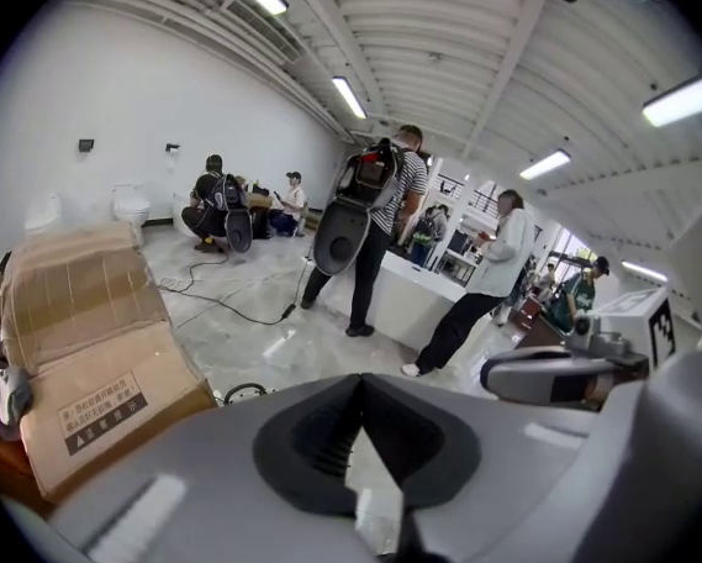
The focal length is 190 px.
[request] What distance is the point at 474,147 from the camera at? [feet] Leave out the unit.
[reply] 7.6
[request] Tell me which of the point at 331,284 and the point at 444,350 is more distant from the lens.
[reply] point at 331,284
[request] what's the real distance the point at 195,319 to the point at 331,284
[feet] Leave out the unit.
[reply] 3.5
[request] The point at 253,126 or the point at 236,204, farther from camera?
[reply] point at 253,126
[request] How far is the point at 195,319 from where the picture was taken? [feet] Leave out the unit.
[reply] 3.2
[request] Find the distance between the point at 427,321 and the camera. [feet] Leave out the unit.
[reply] 4.7
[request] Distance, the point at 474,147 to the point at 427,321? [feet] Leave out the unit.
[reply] 10.0
